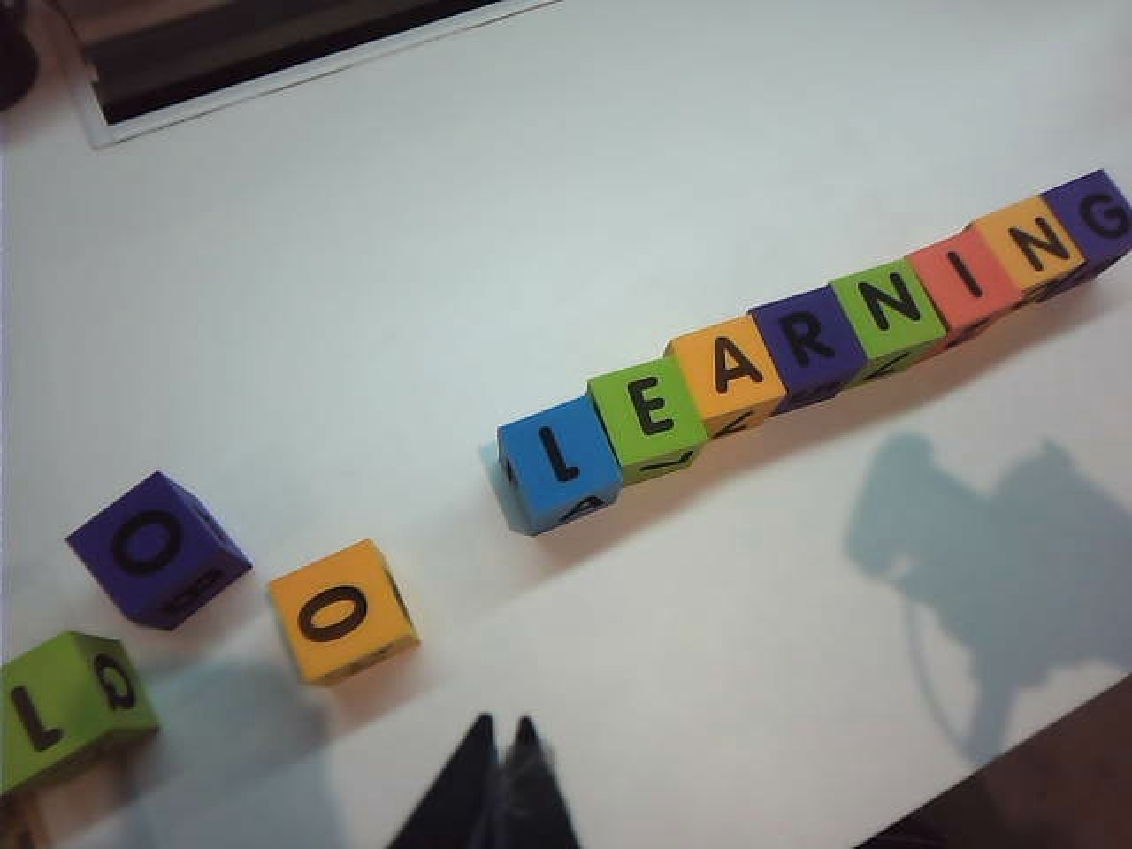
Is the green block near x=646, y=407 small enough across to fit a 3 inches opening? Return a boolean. True
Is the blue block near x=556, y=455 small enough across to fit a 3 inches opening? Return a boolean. True
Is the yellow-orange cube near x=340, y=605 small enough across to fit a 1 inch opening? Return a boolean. False
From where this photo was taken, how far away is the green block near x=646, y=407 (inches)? 16.4
